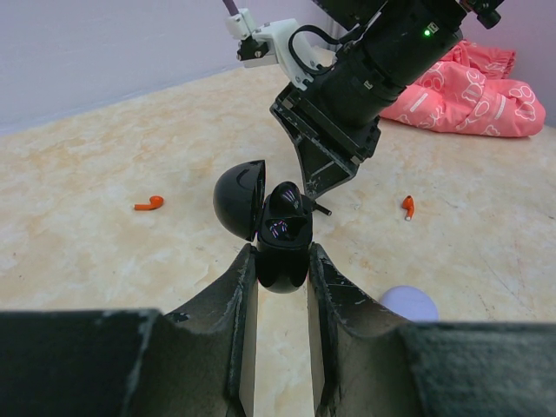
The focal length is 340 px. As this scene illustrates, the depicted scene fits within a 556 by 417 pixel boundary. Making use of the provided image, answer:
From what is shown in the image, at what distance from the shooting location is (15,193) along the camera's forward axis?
0.392m

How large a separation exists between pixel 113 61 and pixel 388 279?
1.765 ft

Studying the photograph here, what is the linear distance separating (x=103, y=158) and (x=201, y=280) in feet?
0.824

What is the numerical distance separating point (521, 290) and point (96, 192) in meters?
0.474

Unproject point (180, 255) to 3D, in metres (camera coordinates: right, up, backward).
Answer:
(-0.102, -0.047, -0.339)

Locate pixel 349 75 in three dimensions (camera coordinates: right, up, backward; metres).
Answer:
(0.054, 0.107, -0.271)

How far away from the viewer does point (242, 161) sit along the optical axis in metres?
0.467

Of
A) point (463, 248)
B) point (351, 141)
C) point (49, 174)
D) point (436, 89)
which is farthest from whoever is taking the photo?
point (436, 89)

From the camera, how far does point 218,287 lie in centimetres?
9.6

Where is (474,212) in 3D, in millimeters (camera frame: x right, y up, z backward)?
(237, -4, -416)

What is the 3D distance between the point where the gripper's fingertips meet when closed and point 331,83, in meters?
0.189

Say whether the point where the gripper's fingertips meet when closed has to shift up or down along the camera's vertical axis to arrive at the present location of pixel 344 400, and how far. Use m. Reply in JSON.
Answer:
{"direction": "down", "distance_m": 0.019}

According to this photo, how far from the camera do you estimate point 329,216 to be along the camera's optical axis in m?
0.395

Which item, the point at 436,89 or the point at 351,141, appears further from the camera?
the point at 436,89

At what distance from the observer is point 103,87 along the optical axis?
561 millimetres

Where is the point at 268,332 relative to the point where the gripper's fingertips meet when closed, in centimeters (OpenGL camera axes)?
(-1.3, -8.4, -13.5)

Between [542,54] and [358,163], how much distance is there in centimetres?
56.1

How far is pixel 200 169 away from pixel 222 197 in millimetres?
339

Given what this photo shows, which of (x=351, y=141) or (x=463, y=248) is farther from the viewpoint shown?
(x=463, y=248)

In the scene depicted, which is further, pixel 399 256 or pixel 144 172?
pixel 144 172

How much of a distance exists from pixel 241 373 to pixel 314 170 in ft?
0.909

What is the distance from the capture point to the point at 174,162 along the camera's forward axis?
0.458 m

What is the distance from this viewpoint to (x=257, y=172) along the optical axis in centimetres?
13.0

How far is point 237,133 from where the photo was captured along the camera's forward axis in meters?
0.523

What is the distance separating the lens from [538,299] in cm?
32.5

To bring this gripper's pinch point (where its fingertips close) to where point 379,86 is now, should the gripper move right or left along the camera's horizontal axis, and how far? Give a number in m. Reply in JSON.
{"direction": "right", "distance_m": 0.075}

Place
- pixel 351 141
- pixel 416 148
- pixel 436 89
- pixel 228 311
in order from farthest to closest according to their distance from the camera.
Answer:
pixel 436 89
pixel 416 148
pixel 351 141
pixel 228 311
